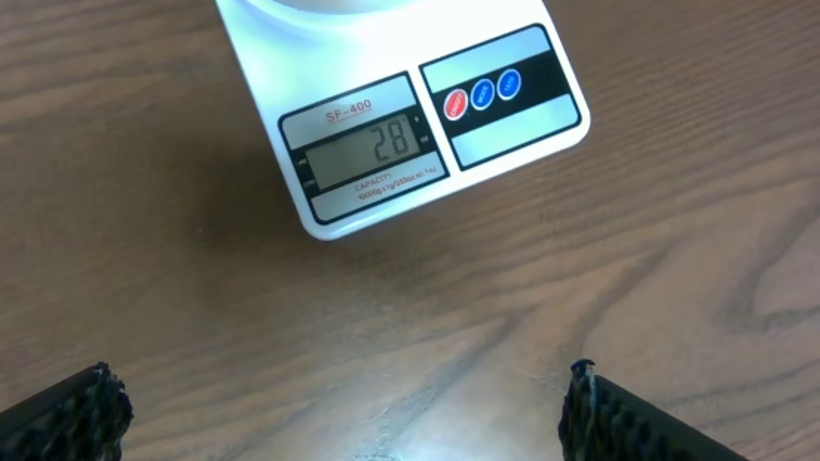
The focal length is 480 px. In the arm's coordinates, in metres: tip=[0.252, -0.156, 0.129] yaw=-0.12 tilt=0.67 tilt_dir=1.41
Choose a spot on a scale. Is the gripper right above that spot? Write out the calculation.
Scale: at (419, 95)
Going straight down, the gripper lands at: (335, 363)
Error right in the picture ~ 0.039 m
Error up in the picture ~ 0.125 m
Picture right, in the arm's axes = (cos(yaw), sin(yaw)) = (cos(-0.12), sin(-0.12)) = (0.993, -0.120)
Picture up, in the arm's axes = (-sin(yaw), cos(yaw)) = (0.120, 0.993)
Move = error right * picture right + error up * picture up = 0.039 * (0.993, -0.120) + 0.125 * (0.120, 0.993) = (0.054, 0.119) m
Target = tip + move = (0.252, -0.156) + (0.054, 0.119) = (0.306, -0.037) m
Distance to move = sqrt(0.054**2 + 0.119**2) = 0.131 m
Lined up (within 0.02 m)? 0.131 >= 0.02, so no
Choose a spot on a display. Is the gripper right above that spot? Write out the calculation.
Display: at (379, 146)
Going straight down, the gripper lands at: (335, 363)
Error right in the picture ~ 0.020 m
Error up in the picture ~ 0.099 m
Picture right, in the arm's axes = (cos(yaw), sin(yaw)) = (cos(-0.12), sin(-0.12)) = (0.993, -0.120)
Picture up, in the arm's axes = (-sin(yaw), cos(yaw)) = (0.120, 0.993)
Move = error right * picture right + error up * picture up = 0.020 * (0.993, -0.120) + 0.099 * (0.120, 0.993) = (0.032, 0.096) m
Target = tip + move = (0.252, -0.156) + (0.032, 0.096) = (0.284, -0.060) m
Distance to move = sqrt(0.032**2 + 0.096**2) = 0.101 m
Lined up (within 0.02 m)? 0.101 >= 0.02, so no
